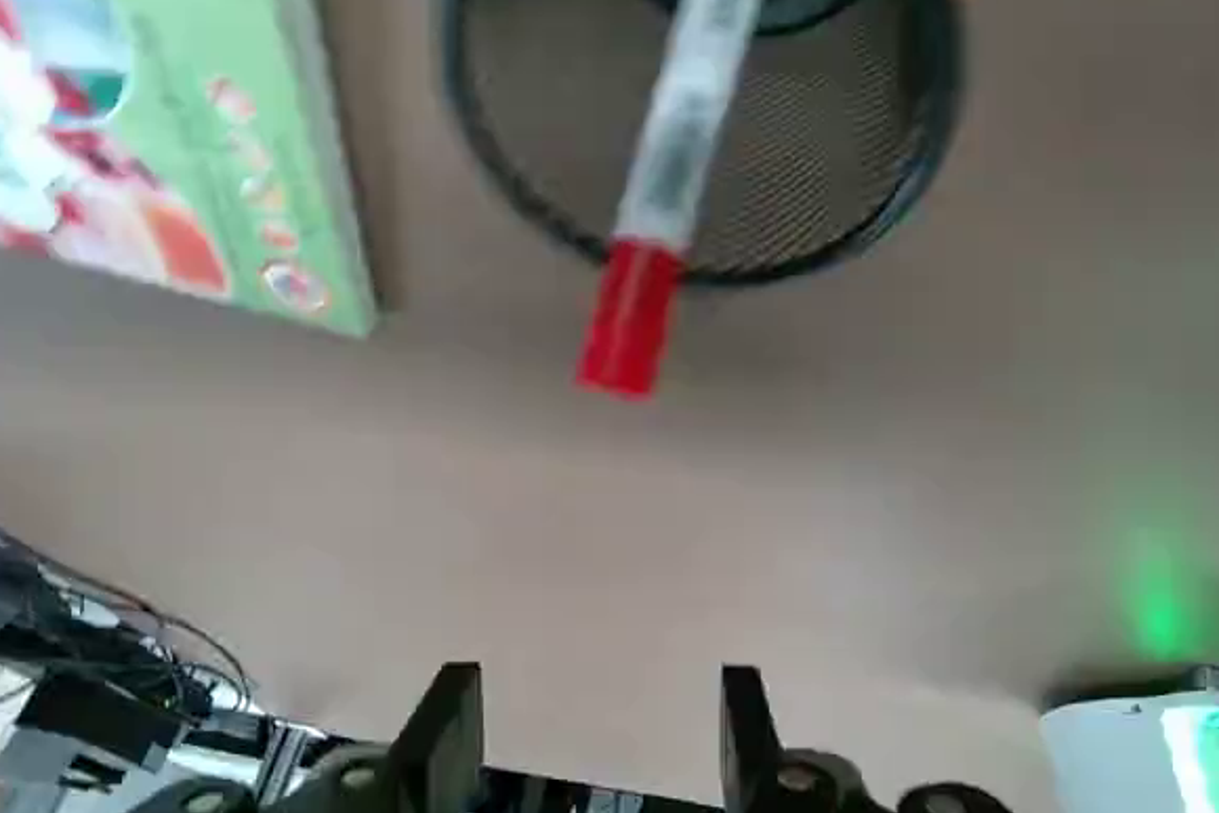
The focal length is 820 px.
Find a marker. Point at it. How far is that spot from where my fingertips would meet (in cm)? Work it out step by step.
Where the fingertips would meet: at (603, 702), depth ≈ 15.6 cm
Marker: at (675, 146), depth ≈ 19.7 cm
Ahead = object depth - fingertip depth = 19.7 - 15.6 = 4.1 cm
Right of the fingertips ≈ 1.5 cm
Down from the fingertips ≈ -12.1 cm
Total distance = √(ahead² + right² + down²) = √(4.1² + 1.5² + (-12.1)²) = 12.9 cm
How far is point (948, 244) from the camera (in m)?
0.274
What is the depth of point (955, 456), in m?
0.370
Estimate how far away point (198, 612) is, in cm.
89.2
